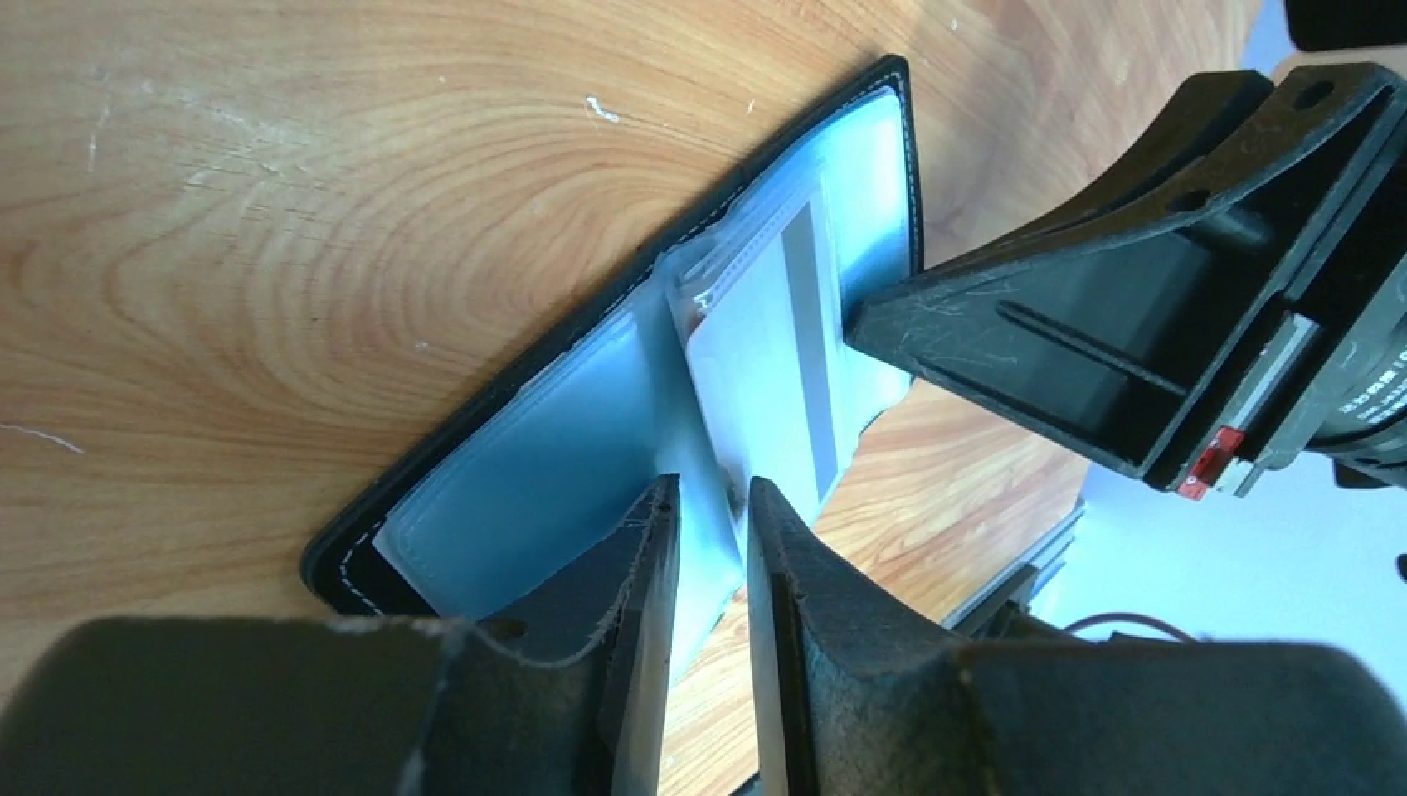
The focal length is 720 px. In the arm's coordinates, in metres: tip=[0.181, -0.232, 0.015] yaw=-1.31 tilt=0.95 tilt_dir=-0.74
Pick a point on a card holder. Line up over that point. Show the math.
Card holder: pixel (642, 393)
Where the gripper would land: (667, 469)
Error right in the image ~ -0.010 m
Error up in the image ~ 0.023 m
Image right, in the arm's axes = (cos(yaw), sin(yaw)) = (cos(-1.31), sin(-1.31)) = (0.258, -0.966)
Image up, in the arm's axes = (-sin(yaw), cos(yaw)) = (0.966, 0.258)
Move = error right * image right + error up * image up = -0.010 * (0.258, -0.966) + 0.023 * (0.966, 0.258) = (0.020, 0.016) m
Target = tip + move = (0.181, -0.232) + (0.020, 0.016) = (0.201, -0.216) m
Distance to move = sqrt(0.020**2 + 0.016**2) = 0.026 m
Already lined up (within 0.02 m)? 0.026 >= 0.02, so no
